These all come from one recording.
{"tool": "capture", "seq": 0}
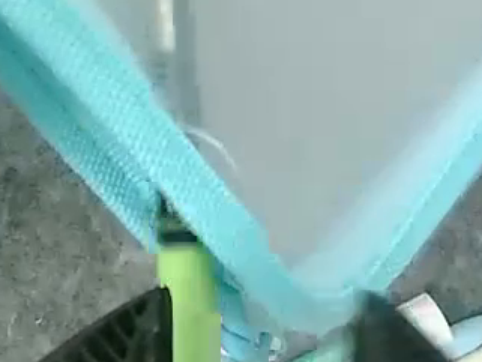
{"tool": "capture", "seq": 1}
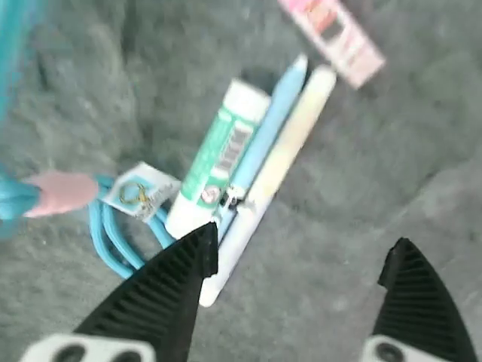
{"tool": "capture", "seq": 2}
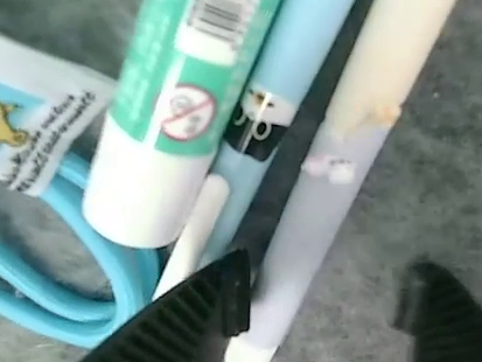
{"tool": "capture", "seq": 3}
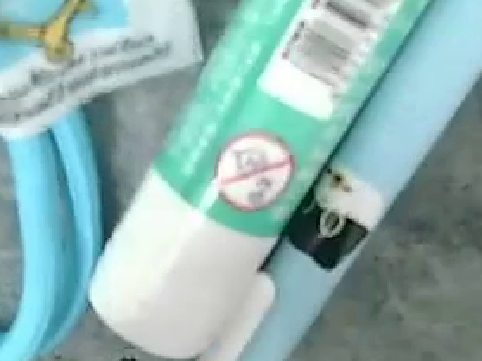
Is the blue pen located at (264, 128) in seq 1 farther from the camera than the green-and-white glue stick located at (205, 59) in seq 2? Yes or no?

Yes.

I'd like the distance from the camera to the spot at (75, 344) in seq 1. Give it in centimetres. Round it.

7 cm.

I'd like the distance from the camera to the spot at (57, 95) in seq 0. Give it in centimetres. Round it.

15 cm.

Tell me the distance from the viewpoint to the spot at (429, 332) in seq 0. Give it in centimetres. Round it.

24 cm.

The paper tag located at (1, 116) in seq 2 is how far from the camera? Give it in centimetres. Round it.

10 cm.

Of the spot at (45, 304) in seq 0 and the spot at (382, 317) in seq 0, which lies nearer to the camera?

The spot at (382, 317) in seq 0.

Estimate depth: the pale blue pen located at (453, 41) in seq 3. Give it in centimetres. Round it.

11 cm.

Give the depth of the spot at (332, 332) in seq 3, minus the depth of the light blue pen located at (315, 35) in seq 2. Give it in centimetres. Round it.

4 cm.

